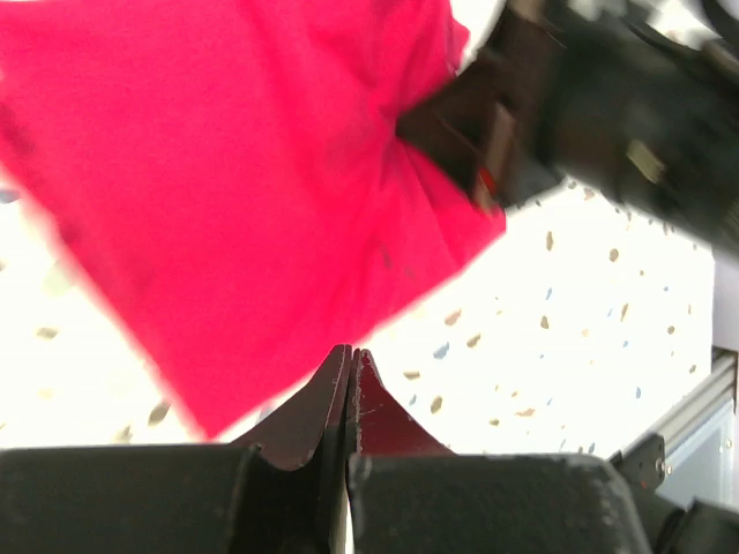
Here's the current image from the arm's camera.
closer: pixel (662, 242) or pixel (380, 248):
pixel (380, 248)
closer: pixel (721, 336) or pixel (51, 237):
pixel (51, 237)
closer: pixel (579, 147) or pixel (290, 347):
pixel (579, 147)
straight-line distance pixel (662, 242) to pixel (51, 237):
524 millimeters
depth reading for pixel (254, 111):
218 millimeters
